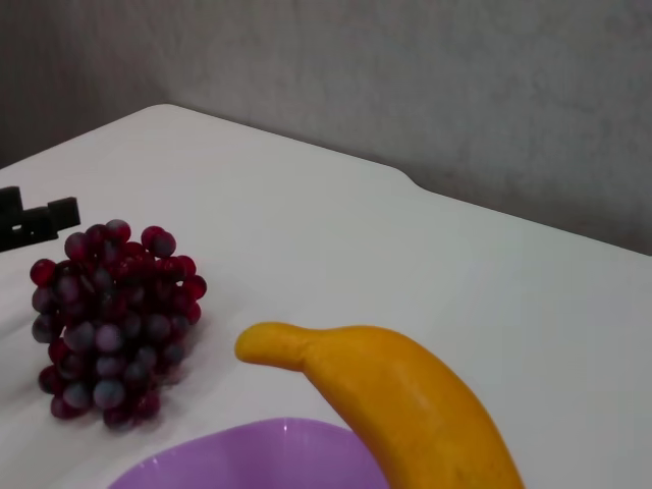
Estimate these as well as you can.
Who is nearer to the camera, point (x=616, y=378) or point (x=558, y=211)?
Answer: point (x=616, y=378)
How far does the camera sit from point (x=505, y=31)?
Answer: around 51.3 cm
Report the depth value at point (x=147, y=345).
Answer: around 40.9 cm
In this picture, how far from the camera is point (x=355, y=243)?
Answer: around 53.9 cm
